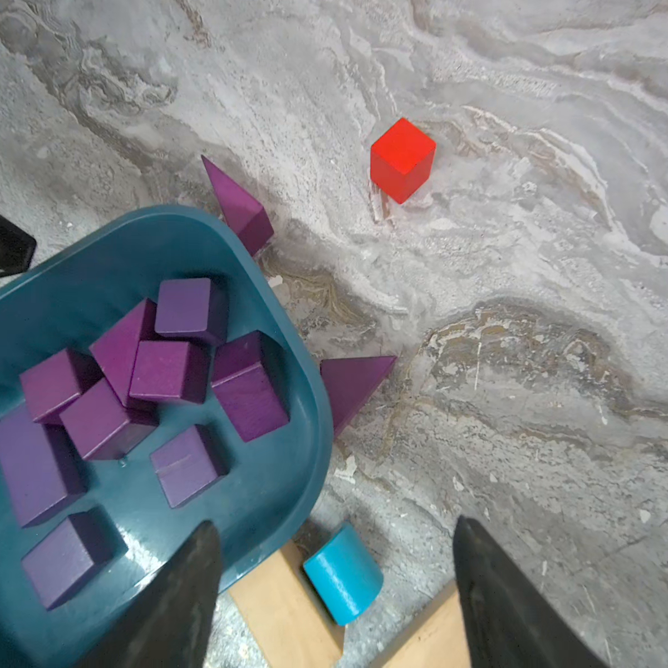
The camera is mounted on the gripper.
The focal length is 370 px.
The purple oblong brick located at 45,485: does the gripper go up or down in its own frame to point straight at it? Down
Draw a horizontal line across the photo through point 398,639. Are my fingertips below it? No
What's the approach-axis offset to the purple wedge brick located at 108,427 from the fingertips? About 9.4 cm
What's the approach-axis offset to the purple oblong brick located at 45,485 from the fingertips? About 8.6 cm
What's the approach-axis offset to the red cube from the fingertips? About 19.2 cm
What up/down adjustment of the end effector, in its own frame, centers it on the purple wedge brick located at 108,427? Down by 4.7 cm
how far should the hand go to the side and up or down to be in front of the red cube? Right by 3.6 cm and up by 7.6 cm
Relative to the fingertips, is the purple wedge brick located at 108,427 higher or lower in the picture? Higher
